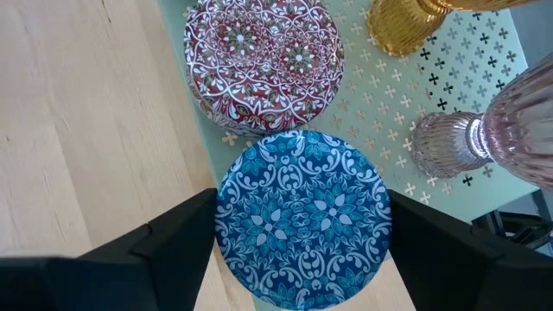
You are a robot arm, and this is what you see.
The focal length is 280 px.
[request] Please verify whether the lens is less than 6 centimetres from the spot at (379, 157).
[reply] No
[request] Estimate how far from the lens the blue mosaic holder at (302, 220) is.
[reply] 9.3 centimetres
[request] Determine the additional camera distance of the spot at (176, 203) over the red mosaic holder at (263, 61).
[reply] 14.9 centimetres
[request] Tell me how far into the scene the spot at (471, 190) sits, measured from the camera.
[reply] 14.9 centimetres
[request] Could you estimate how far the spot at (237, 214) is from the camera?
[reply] 9.3 centimetres
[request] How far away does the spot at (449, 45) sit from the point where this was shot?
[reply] 16.4 centimetres
